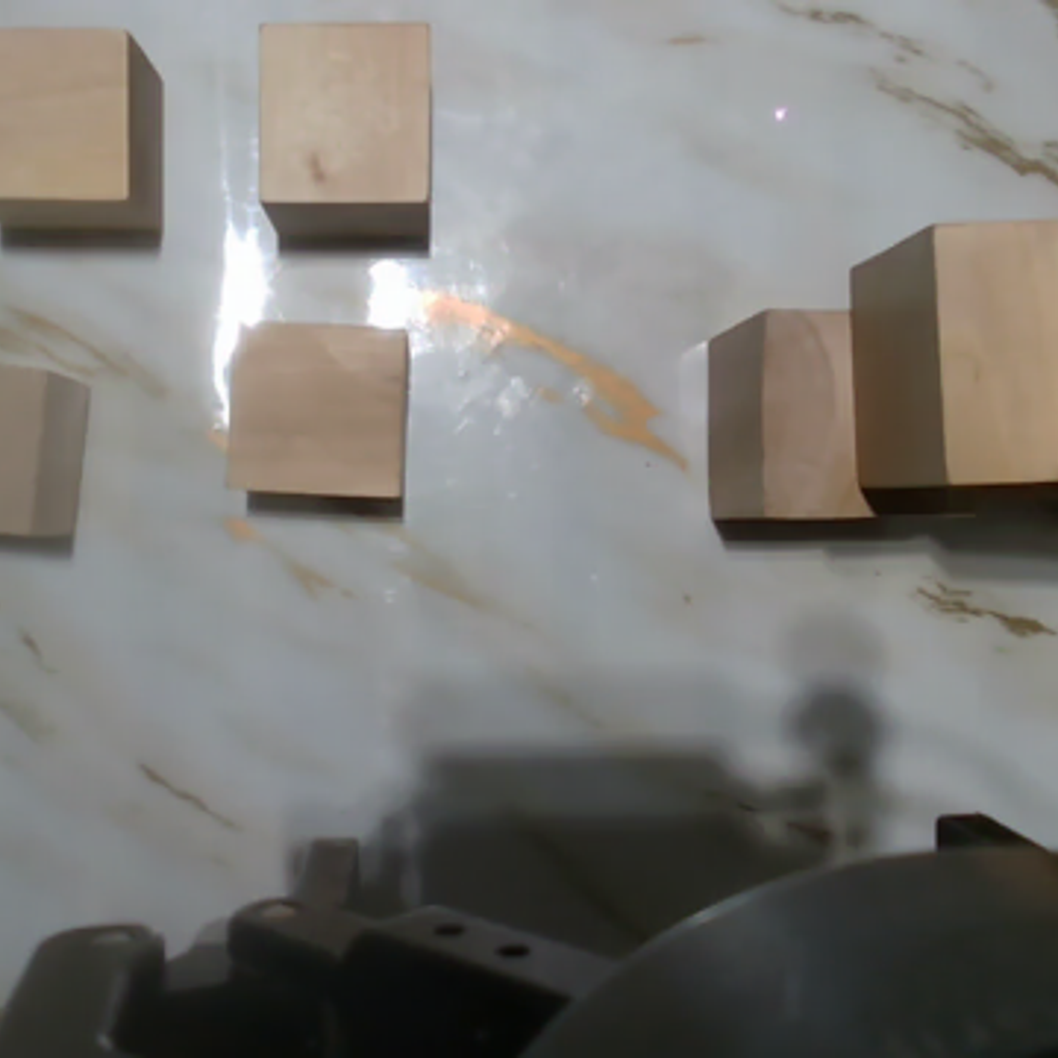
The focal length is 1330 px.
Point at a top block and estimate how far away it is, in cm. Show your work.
Location: (345, 77)
Edge pixels: (260, 132), (430, 132)
Size in pixels = 430 − 260 = 170 px
True size ≈ 4.8 cm
Depth = focal length × true size / size in pixels = 1330 × 4.8 / 170 = 37.6 cm
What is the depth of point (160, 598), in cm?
42.7
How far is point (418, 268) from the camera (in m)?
0.425
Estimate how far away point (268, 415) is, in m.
0.381
